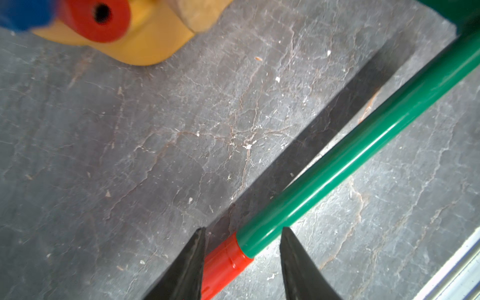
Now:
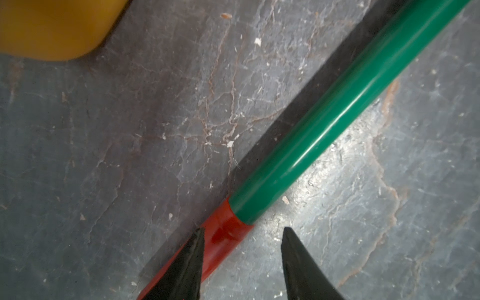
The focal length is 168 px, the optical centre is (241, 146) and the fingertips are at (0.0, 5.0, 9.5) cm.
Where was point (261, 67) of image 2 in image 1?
[278, 96]
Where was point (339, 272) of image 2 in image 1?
[319, 258]
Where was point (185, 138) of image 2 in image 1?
[214, 137]
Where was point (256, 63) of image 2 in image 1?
[274, 93]
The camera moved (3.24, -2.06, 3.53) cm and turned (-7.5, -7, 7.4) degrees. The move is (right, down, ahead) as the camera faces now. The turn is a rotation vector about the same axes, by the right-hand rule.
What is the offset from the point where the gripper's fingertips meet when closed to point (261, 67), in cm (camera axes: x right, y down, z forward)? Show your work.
In image 1: (278, 96)
Lens distortion: small
With the camera's turn undone = (278, 96) rotated by (7.5, 7, -7.4) degrees = (294, 63)
Disparity in x = 294 − 261 = 33 px
Pixels from centre = 294 − 241 = 53 px
Depth = (focal length × move right − pixels from centre × move ahead) / disparity = (168 × 3.24 − 53 × 3.53) / 33 = (544.32 − 187.09) / 33 = 357.23 / 33 = 10.8 cm
Right of the camera ≈ 1.3 cm
Down from the camera ≈ -4.8 cm
Offset = (right, down, depth) − fingertips = (1.3, -4.8, 10.8) − (0.0, 5.0, 9.5) = (1.3, -9.8, 1.3) cm
If I closed now, would that point be between the fingertips? no
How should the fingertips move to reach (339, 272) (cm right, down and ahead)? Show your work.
In image 1: (319, 258)
Lens distortion: small
With the camera's turn undone = (319, 258) rotated by (7.5, 7, -7.4) degrees = (351, 223)
Disparity in y = 223 − 272 = -49 px
Pixels from centre = 223 − 146 = 77 px
Depth = (focal length × move down − pixels from centre × move ahead) / disparity = (168 × (-2.06) − 77 × 3.53) / (-49) = (-346.08 − 271.81) / (-49) = -617.89 / (-49) = 12.6 cm
Right of the camera ≈ 7.4 cm
Down from the camera ≈ 8.9 cm
Offset = (right, down, depth) − fingertips = (7.4, 8.9, 12.6) − (0.0, 5.0, 9.5) = (7.4, 3.9, 3.1) cm
If I closed now, would that point be between the fingertips? no
